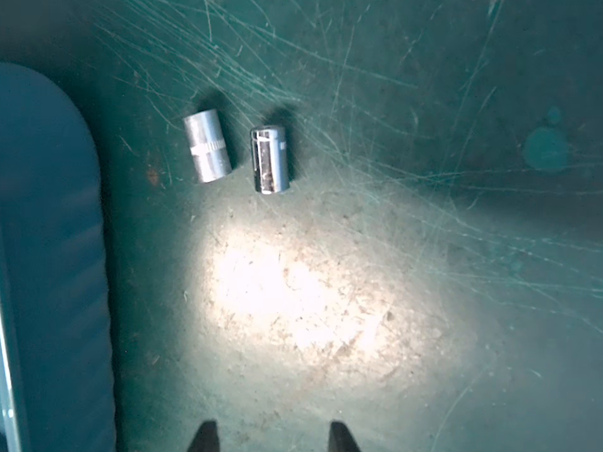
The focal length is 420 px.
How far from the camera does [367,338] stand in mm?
161

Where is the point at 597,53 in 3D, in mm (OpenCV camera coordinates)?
(79, -43, 123)

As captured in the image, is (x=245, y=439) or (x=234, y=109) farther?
(x=245, y=439)

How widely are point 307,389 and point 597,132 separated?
126 mm

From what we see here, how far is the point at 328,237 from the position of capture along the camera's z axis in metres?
0.155

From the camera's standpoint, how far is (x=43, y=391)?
0.142 meters

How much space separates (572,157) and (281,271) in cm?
9.8

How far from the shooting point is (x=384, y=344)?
0.160 metres

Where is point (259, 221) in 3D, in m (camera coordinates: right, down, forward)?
(-0.017, -0.002, 0.161)

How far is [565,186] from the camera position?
133mm

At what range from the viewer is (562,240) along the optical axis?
0.137 m

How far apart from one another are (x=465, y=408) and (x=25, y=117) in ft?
0.584

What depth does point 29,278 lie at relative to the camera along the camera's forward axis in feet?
0.425

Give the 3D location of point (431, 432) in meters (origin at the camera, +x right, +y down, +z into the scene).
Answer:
(0.047, 0.072, 0.164)

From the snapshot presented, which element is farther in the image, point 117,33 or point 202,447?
point 117,33

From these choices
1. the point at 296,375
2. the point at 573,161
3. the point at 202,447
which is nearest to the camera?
the point at 202,447

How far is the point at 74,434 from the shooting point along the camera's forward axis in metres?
0.163

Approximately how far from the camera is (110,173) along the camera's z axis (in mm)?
172

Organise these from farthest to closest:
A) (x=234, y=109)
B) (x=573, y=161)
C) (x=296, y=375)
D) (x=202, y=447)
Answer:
(x=296, y=375), (x=234, y=109), (x=573, y=161), (x=202, y=447)

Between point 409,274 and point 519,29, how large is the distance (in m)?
0.076

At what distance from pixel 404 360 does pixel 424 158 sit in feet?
0.225

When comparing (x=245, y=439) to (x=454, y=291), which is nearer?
(x=454, y=291)

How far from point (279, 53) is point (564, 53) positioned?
0.272 ft
